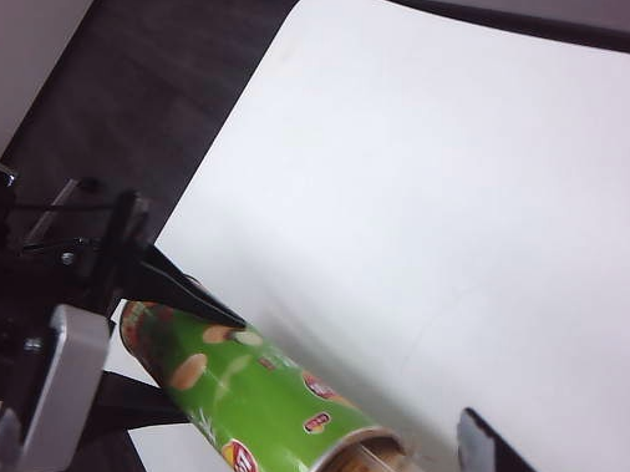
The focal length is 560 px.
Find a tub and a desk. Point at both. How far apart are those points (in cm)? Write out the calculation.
Tub: at (247, 390), depth ~ 27.7 cm
Desk: at (445, 184), depth ~ 40.4 cm
Offset across the image ~ 16.7 cm
Depth offset = 40.4 - 27.7 = 12.7 cm
Straight-line distance = sqrt(offset across the image**2 + depth offset**2) = sqrt(16.7**2 + 12.7**2) = 21.0 cm
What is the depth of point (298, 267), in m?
0.467
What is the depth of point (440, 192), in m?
0.404
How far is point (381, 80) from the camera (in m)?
0.492
